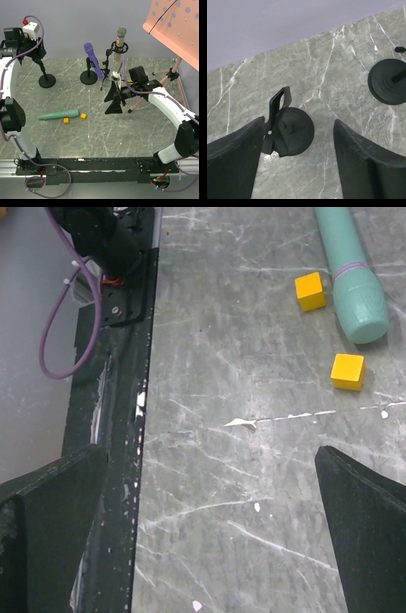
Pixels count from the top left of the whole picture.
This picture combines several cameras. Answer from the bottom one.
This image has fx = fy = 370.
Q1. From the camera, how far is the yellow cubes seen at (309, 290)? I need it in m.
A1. 0.367 m

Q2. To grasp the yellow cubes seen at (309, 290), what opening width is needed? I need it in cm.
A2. 2.6 cm

